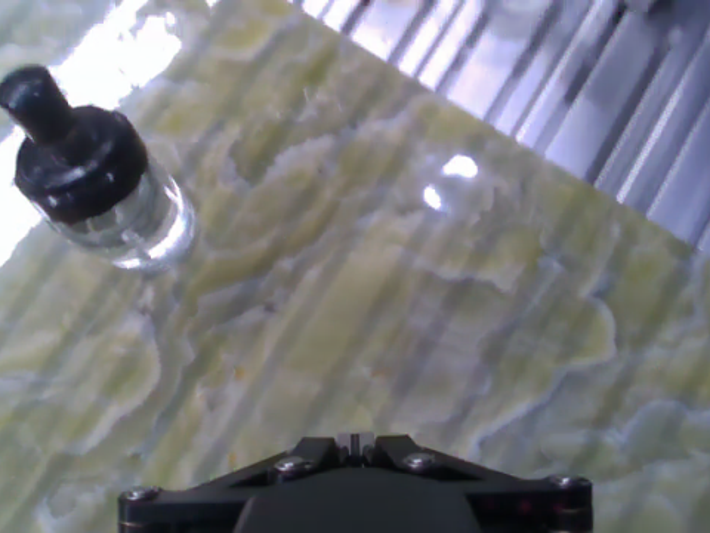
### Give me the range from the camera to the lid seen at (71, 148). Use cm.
30.5 cm

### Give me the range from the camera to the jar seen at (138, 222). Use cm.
34.6 cm

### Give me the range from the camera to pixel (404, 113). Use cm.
47.0 cm

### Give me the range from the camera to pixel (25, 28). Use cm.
49.5 cm

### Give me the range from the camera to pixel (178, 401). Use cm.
44.0 cm

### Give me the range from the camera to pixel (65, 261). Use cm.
46.1 cm

